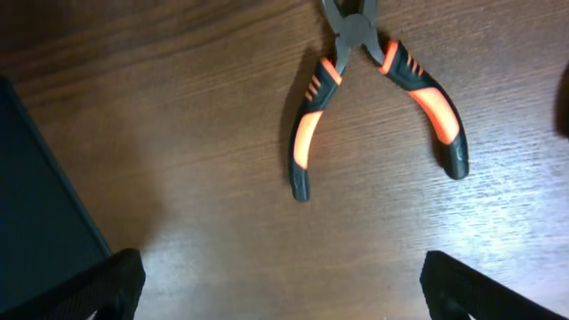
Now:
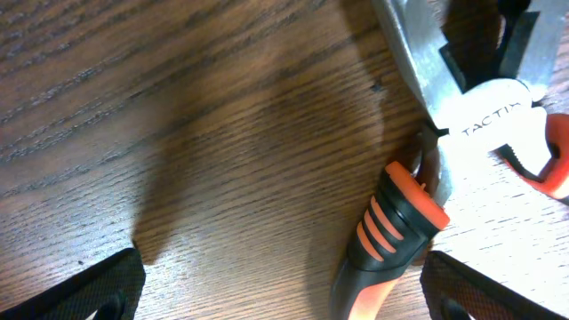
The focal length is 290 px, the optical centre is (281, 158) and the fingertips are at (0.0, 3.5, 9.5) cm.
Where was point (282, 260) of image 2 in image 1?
[269, 117]
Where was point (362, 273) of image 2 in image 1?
[304, 109]
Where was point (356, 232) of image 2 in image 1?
[305, 95]
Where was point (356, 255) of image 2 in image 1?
[304, 107]
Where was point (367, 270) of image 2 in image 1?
[307, 107]
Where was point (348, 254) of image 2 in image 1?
[301, 108]
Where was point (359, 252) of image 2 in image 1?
[305, 104]
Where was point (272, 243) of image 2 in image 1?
[264, 105]
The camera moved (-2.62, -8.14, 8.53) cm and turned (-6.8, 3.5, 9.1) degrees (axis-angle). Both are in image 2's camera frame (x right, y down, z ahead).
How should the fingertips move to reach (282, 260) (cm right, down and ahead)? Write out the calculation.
Match in image 1: (269, 117)
Lens distortion: small
Corrected for the turn = (269, 117) rotated by (6.8, -3.5, -9.1) degrees = (241, 85)
Disparity in y = 85 − 260 = -175 px
Pixels from centre = 85 − 158 = -73 px
Depth = (focal length × move down − pixels from centre × move ahead) ÷ disparity = (290 × (-8.14) − (-73) × 8.53) ÷ (-175) = (-2360.6 − (-622.69)) ÷ (-175) = -1737.91 ÷ (-175) = 9.9 cm
Right of the camera = (x − centre x) × depth ÷ focal length = (282 − 281) × 9.9 ÷ 290 = 0.0 cm
Down from the camera = (y − centre y) × depth ÷ focal length = (260 − 158) × 9.9 ÷ 290 = 3.5 cm
Offset = (right, down, depth) − fingertips = (0.0, 3.5, 9.9) − (0.0, 3.5, 9.5) = (0.0, 0.0, 0.4) cm
Between the fingers? yes
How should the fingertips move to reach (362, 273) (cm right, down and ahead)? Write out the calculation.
Match in image 1: (304, 109)
Lens distortion: small
Corrected for the turn = (304, 109) rotated by (6.8, -3.5, -9.1) degrees = (276, 71)
Disparity in y = 71 − 273 = -202 px
Pixels from centre = 71 − 158 = -87 px
Depth = (focal length × move down − pixels from centre × move ahead) ÷ disparity = (290 × (-8.14) − (-87) × 8.53) ÷ (-202) = (-2360.6 − (-742.11)) ÷ (-202) = -1618.49 ÷ (-202) = 8.0 cm
Right of the camera = (x − centre x) × depth ÷ focal length = (362 − 281) × 8.0 ÷ 290 = 2.2 cm
Down from the camera = (y − centre y) × depth ÷ focal length = (273 − 158) × 8.0 ÷ 290 = 3.2 cm
Offset = (right, down, depth) − fingertips = (2.2, 3.2, 8.0) − (0.0, 3.5, 9.5) = (2.2, -0.3, -1.5) cm
Between the fingers? maybe
